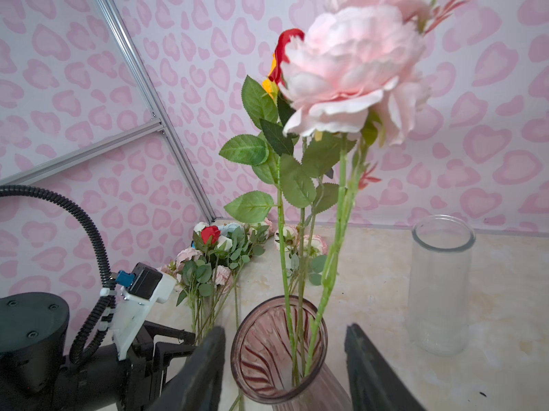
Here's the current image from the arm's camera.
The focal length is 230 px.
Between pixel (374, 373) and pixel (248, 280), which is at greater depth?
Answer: Pixel (248, 280) is farther.
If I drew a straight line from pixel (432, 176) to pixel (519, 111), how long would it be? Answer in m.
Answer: About 0.173 m, straight-line.
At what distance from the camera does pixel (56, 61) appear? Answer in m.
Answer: 0.623 m or so.
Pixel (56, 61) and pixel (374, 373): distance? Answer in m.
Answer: Roughly 0.906 m.
